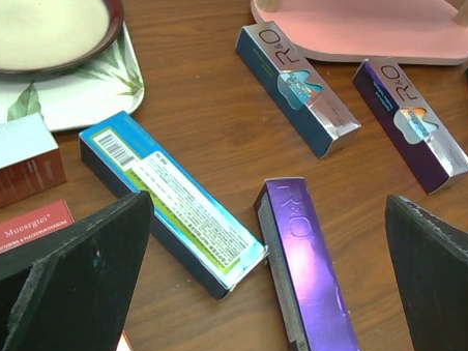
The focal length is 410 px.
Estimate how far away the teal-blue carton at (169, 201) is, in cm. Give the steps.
True size ~ 18.6 cm
Edge pixels: (94, 126), (244, 276)
Size in the image = sqrt((244 - 94)**2 + (276 - 126)**2) = 212 px
Distance = focal length * true size / size in the image = 410 * 18.6 / 212 = 36.0 cm
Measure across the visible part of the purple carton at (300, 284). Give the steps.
True size ~ 5.3 cm
Edge pixels: (277, 292), (335, 274)
Size in the image = sqrt((335 - 277)**2 + (292 - 274)**2) = 61 px
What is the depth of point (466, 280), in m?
0.083
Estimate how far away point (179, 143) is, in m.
0.422
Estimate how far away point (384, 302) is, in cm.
38.9
